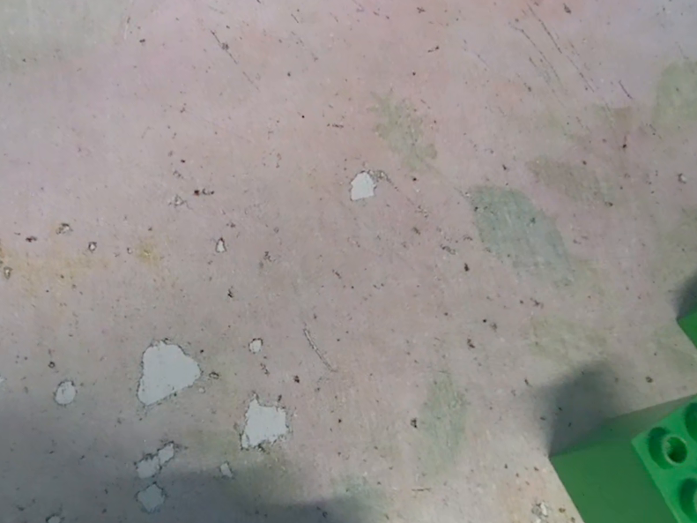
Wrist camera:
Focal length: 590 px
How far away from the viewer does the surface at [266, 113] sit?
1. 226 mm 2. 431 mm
1.
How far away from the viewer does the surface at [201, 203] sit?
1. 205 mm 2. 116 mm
1.
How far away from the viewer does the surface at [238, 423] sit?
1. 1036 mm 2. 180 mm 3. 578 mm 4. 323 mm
2.
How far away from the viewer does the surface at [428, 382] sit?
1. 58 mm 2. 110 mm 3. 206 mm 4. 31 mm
3.
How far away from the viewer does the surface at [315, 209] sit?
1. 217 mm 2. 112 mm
1.
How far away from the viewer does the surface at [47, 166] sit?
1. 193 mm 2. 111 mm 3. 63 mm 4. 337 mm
1.
